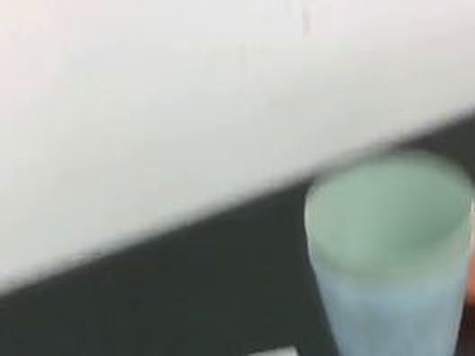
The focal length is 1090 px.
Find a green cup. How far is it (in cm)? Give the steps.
Pixel: (389, 220)
Endpoints: (315, 274), (466, 274)
Apparent size = 466 - 315 = 151 px
True size ≈ 7.0 cm
Distance from the camera = focal length · true size / apparent size = 1090 · 7.0 / 151 = 50.5 cm
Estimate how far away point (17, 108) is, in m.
0.617
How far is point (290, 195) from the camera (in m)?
0.708
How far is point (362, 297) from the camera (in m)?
0.507
